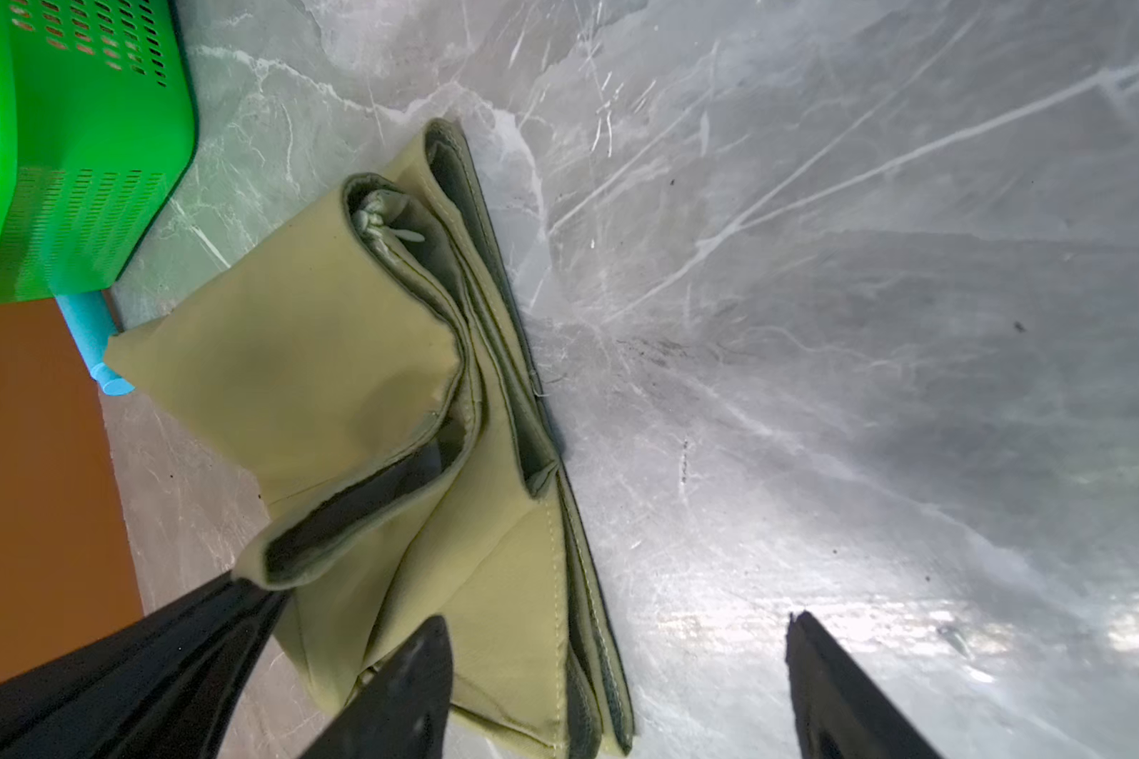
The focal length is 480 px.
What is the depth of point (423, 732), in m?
0.082
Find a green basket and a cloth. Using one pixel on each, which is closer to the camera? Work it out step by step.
Green basket: at (85, 77), depth ≈ 28.6 cm
Cloth: at (342, 363), depth ≈ 19.0 cm
Depths: 19.0 < 28.6
Answer: cloth
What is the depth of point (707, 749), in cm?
16.2
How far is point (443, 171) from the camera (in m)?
0.194
